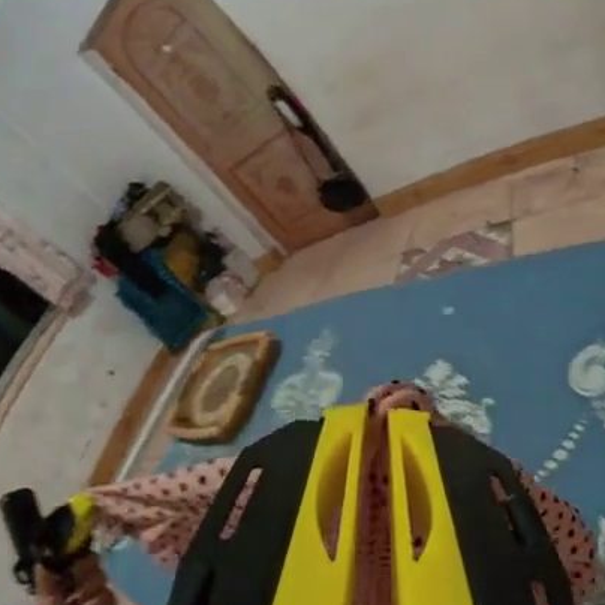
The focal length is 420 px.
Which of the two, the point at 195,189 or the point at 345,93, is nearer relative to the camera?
the point at 345,93

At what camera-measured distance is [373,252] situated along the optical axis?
3.17 meters

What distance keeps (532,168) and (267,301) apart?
2.45 m

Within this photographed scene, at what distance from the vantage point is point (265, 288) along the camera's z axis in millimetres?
4143

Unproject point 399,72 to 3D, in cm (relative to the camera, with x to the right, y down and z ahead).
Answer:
(56.9, -155.3, 262.5)

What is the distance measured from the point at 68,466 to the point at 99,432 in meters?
0.46

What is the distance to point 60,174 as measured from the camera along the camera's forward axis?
4.24 metres

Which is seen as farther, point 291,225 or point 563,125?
point 291,225

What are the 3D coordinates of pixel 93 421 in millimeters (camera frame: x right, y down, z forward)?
(-2114, 1056, 3863)

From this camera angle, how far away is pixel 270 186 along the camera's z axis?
3.74 m

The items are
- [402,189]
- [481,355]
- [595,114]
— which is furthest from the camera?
[402,189]

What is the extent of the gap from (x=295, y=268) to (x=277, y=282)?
8.59 inches

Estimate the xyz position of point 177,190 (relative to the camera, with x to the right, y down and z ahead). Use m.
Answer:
(-1.192, -1.093, 4.023)

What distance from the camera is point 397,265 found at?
280.4cm

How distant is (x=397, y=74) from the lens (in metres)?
2.63

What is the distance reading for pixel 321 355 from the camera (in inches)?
47.63

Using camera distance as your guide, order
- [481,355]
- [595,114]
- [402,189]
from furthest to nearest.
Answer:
[402,189] → [595,114] → [481,355]

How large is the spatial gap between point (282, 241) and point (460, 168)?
1856mm

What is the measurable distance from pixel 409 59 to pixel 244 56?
46.27 inches

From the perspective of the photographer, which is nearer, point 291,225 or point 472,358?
point 472,358

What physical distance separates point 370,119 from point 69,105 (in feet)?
9.24

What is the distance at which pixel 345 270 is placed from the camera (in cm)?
327.5

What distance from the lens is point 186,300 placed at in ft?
13.35
